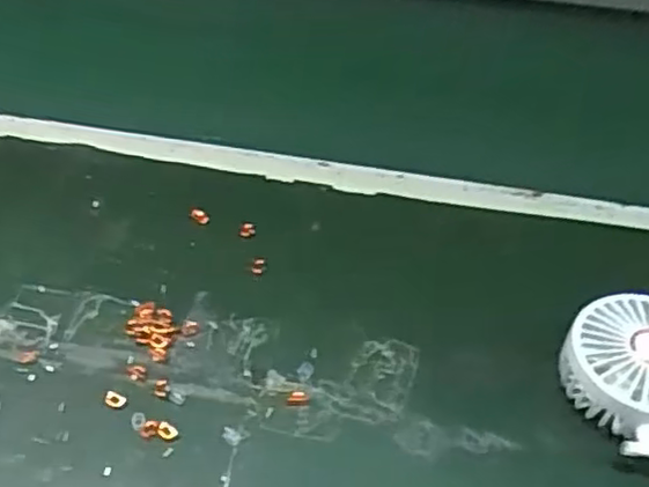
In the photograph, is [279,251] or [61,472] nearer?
[61,472]

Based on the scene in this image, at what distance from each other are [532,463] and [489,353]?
0.081 m

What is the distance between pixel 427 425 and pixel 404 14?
0.544 m

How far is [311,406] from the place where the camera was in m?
0.476

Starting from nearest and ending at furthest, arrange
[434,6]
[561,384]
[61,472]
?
[61,472] → [561,384] → [434,6]

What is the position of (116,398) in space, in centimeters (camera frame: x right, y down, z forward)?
(-13.2, 9.8, 46.3)

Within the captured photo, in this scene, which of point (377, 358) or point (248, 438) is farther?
point (377, 358)

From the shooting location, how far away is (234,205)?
1.957ft

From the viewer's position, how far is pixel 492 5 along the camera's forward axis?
2.893 ft

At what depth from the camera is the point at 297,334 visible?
20.12 inches

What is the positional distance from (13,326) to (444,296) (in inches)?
11.86

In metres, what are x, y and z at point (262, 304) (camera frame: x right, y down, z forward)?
(-0.044, 0.043, 0.528)

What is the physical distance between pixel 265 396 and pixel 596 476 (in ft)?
0.666

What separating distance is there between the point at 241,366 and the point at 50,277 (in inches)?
6.11

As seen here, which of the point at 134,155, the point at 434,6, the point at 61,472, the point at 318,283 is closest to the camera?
the point at 61,472

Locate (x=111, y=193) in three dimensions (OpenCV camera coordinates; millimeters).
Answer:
(-169, -39, 592)

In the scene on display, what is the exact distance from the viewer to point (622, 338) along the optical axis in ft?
1.575

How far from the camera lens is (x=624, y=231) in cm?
60.6

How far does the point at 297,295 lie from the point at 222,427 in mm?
119

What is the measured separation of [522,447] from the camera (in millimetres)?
469

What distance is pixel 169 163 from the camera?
0.622m

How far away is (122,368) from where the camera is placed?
481 millimetres
